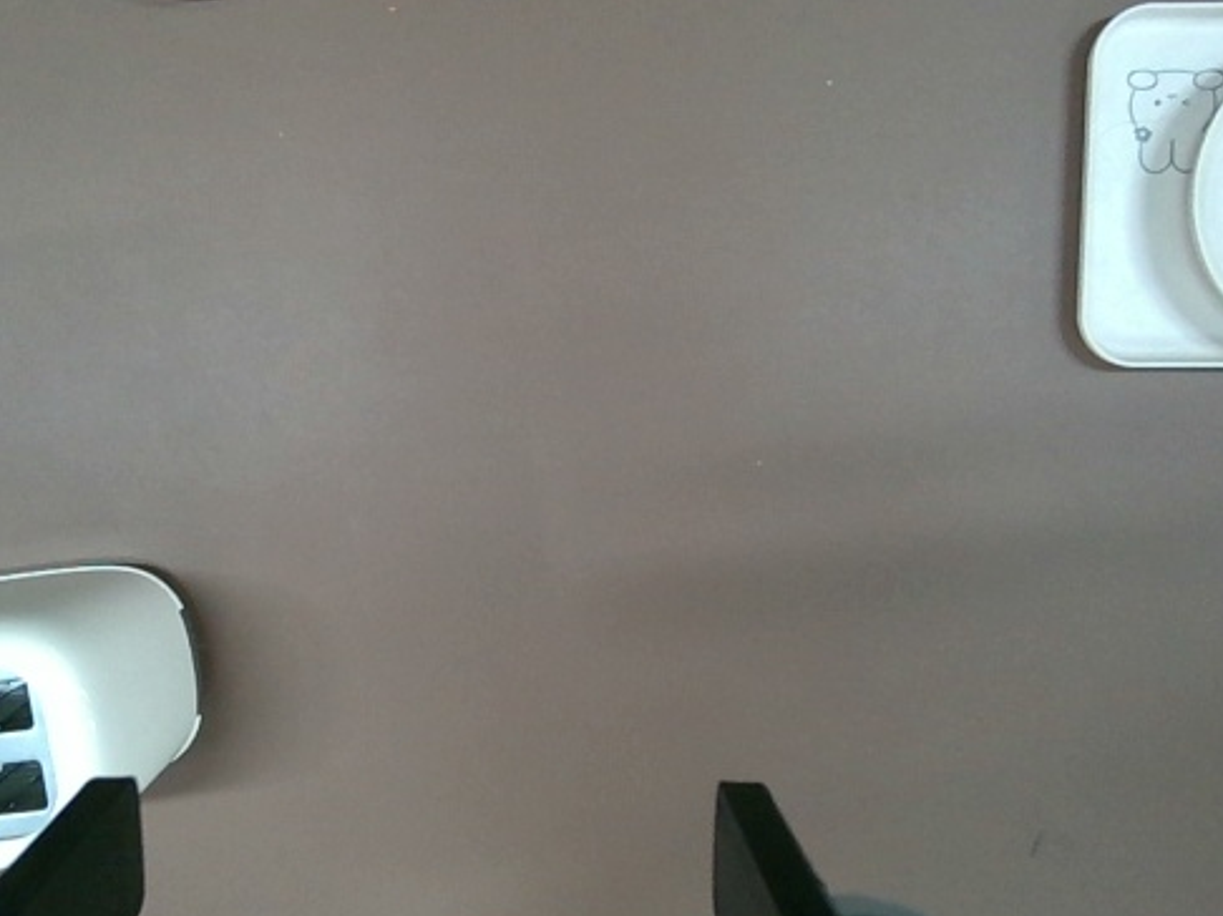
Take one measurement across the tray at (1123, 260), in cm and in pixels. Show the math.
True span: about 22.2 cm
Edges: (1182, 3), (1182, 366)
Span in the image = 366 - 3 = 363 px
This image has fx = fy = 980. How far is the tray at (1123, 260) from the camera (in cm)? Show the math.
Distance = focal length * true span / span in the image = 980 * 22.2 / 363 = 59.9 cm
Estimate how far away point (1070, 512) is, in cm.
62.2
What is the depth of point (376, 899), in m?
0.644
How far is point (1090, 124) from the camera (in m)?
0.602
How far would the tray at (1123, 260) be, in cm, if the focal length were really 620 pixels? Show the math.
Distance = focal length * true span / span in the image = 620 * 22.2 / 363 = 37.9 cm
